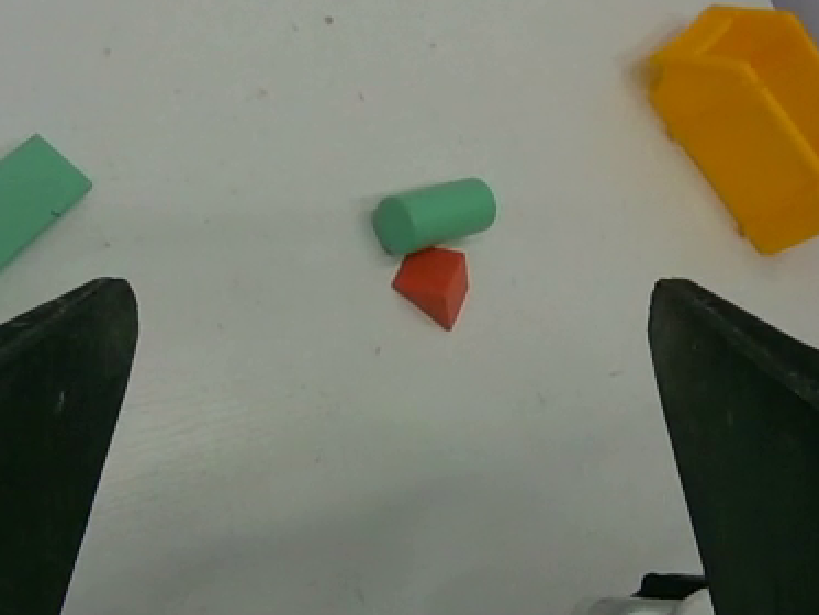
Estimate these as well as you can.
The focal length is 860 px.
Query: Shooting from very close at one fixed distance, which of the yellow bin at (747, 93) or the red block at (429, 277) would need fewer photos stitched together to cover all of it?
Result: The red block
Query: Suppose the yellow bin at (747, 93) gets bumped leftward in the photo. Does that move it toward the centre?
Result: Yes
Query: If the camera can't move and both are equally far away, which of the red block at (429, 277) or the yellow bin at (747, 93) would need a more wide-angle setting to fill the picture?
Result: The yellow bin
